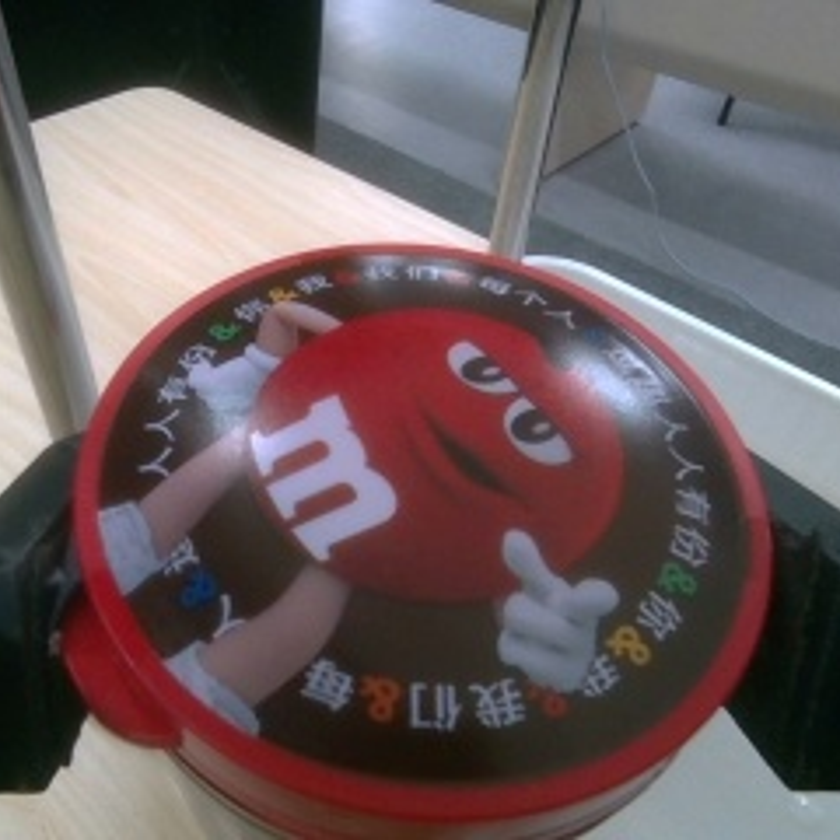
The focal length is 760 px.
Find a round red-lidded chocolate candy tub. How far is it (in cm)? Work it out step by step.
Location: (425, 540)
Edge pixels: (78, 540), (768, 540)
Size in pixels = 768 - 78 = 690 px
True size: about 6.7 cm
Depth = focal length * true size / size in pixels = 760 * 6.7 / 690 = 7.4 cm
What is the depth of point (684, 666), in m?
0.066
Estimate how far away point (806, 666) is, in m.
0.072
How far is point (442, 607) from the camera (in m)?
0.068
